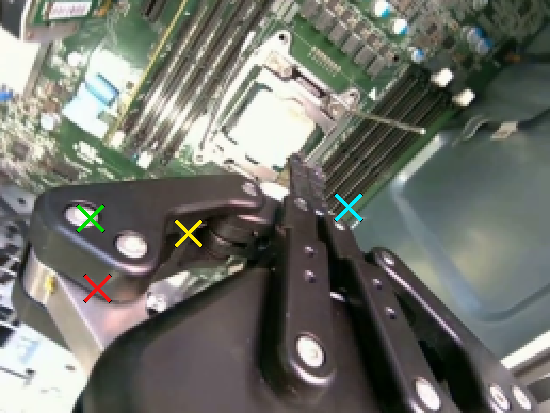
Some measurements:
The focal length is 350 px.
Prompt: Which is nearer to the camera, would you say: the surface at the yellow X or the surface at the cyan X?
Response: The surface at the yellow X

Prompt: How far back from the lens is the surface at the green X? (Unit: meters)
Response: 0.070 m

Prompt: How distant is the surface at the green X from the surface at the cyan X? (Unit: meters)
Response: 0.211 m

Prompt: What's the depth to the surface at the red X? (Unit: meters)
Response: 0.067 m

